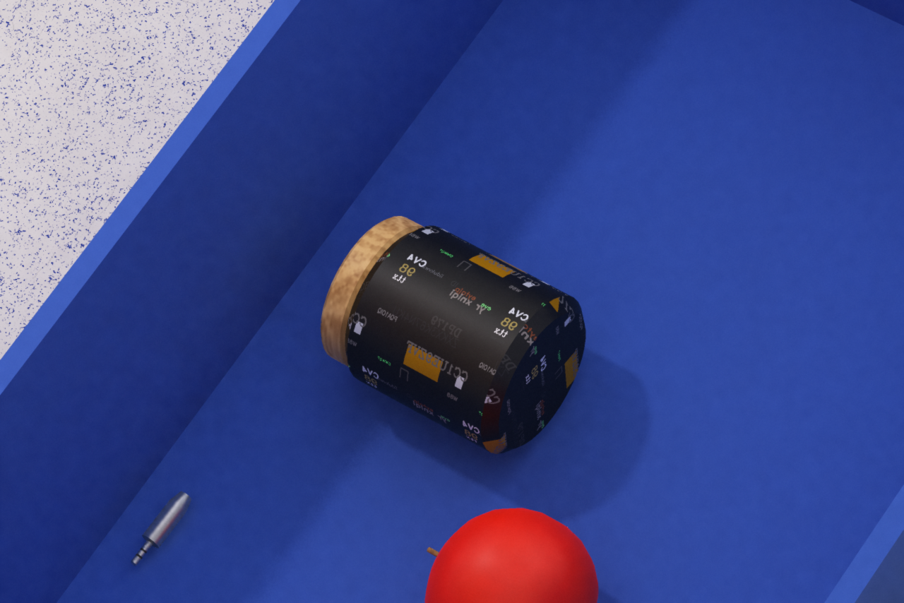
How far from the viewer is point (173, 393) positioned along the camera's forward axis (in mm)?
1992

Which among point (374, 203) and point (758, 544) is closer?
point (758, 544)

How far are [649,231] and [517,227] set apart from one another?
0.219 ft

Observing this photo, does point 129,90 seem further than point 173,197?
Yes

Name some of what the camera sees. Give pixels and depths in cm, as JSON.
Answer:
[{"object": "jar", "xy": [453, 332], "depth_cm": 192.3}]

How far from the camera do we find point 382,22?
6.569 ft

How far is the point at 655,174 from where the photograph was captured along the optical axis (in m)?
2.037

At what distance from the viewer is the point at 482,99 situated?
2077 mm

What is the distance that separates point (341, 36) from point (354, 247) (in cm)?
10.3

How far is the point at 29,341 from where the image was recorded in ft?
6.113

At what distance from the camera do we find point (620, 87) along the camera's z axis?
6.774 feet

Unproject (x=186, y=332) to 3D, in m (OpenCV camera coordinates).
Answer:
(-0.128, 0.015, 1.975)

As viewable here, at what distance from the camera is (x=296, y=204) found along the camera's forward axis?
79.23 inches

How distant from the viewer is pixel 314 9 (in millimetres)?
1939

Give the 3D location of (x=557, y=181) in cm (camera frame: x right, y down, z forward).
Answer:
(5.3, -6.0, 204.6)

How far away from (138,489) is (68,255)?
14.5 centimetres

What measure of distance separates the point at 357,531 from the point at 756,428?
0.198 m
